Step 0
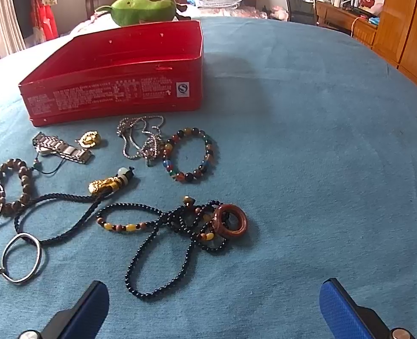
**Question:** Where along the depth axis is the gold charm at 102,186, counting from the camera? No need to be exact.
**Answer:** ~229 mm

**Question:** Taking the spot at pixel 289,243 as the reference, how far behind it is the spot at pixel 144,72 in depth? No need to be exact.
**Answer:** ~86 mm

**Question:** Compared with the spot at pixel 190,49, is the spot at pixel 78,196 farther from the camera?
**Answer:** no

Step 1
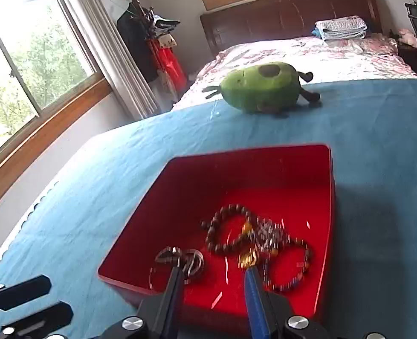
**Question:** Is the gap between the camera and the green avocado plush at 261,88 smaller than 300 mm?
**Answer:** no

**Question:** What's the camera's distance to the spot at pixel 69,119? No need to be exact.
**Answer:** ~1639 mm

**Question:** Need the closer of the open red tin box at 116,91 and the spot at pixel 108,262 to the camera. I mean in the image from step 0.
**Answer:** the spot at pixel 108,262

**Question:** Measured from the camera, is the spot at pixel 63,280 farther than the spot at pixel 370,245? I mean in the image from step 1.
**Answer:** yes

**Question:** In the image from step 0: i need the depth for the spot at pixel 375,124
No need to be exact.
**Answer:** ~328 mm

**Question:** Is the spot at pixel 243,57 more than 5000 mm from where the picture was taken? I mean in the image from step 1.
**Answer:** no

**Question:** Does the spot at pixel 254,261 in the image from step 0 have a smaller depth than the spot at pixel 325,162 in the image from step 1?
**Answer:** yes

